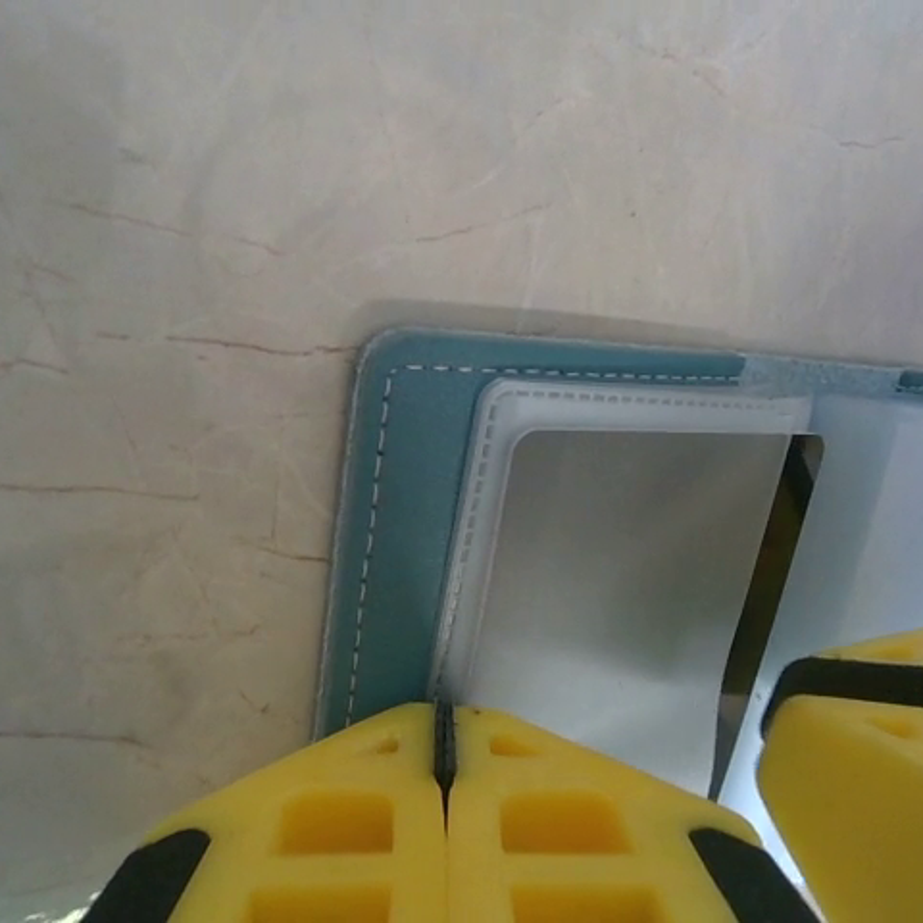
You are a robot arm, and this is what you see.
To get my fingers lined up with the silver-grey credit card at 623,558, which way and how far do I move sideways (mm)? Right 24 millimetres
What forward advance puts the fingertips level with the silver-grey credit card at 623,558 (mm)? Approximately 19 millimetres
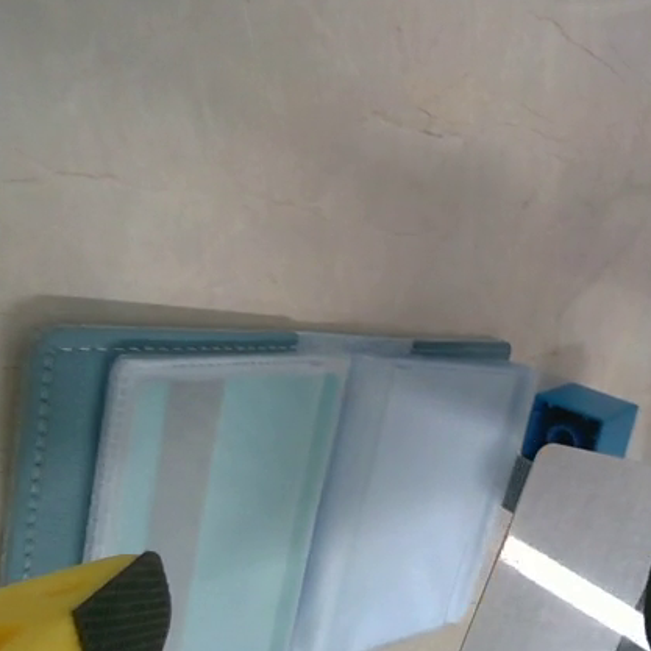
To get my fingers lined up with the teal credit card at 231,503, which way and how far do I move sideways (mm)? Left 39 millimetres
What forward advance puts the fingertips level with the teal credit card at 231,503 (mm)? Approximately 40 millimetres
